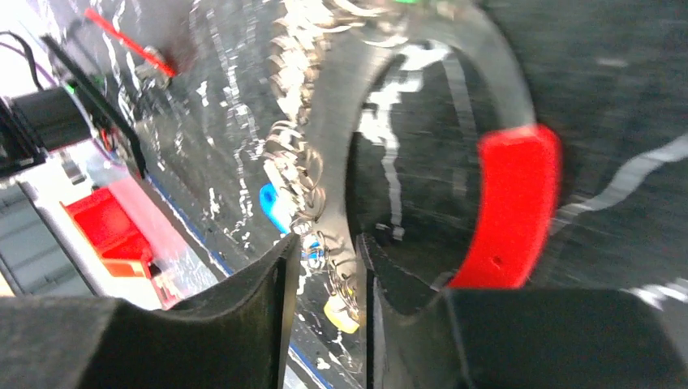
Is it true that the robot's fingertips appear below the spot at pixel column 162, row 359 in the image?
No.
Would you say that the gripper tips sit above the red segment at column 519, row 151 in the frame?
No.
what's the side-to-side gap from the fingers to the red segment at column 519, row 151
5.0 centimeters right to line up with the red segment at column 519, row 151.
